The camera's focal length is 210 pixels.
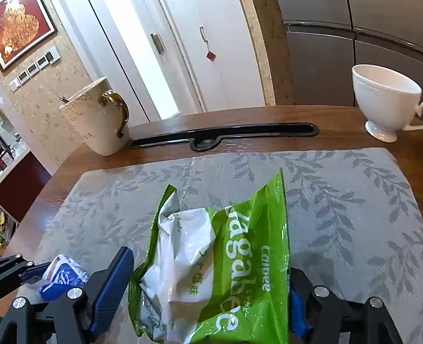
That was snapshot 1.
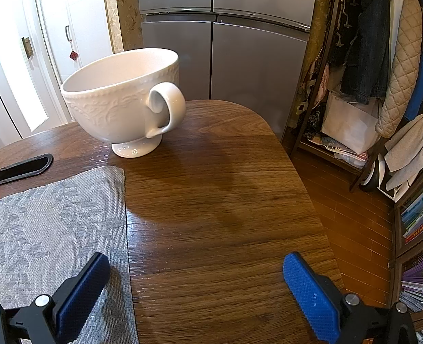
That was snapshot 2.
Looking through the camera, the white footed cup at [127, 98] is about 10.5 cm away.
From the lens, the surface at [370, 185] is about 106.0 cm away.
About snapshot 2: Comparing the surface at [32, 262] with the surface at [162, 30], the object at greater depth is the surface at [162, 30].
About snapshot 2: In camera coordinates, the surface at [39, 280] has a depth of 8.8 cm.
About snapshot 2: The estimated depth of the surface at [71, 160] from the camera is 16.0 cm.
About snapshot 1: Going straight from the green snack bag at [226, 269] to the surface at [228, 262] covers 0.3 cm.
